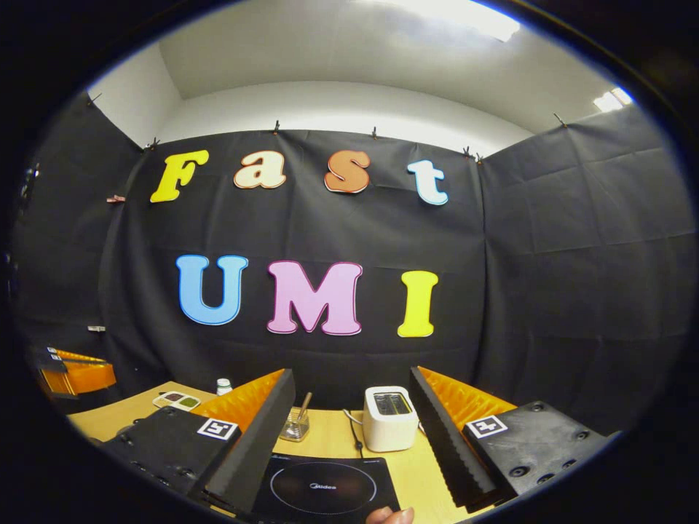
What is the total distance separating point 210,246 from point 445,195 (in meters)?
1.185

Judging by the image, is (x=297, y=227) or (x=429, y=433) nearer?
(x=429, y=433)

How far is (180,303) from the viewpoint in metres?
0.801

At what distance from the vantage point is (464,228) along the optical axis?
3.581 ft

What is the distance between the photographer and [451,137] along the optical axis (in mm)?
1413

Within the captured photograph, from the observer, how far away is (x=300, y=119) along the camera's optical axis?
45.40 inches

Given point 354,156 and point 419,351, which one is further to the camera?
point 354,156

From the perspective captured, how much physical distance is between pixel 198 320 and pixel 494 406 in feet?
3.357

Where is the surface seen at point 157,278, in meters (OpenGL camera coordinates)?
(-0.843, -0.074, -0.773)

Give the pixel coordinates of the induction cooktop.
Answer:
(321, 487)

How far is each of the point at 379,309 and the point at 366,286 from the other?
12.2cm

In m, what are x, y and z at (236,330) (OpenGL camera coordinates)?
(-0.467, -0.315, -0.848)

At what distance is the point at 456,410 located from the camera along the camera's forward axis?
79 mm

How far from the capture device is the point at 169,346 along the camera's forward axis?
729 millimetres

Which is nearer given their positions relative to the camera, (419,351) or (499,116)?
(419,351)

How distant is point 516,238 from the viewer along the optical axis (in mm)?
911

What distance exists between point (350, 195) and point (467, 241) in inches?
24.87

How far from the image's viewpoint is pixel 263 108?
45.27 inches
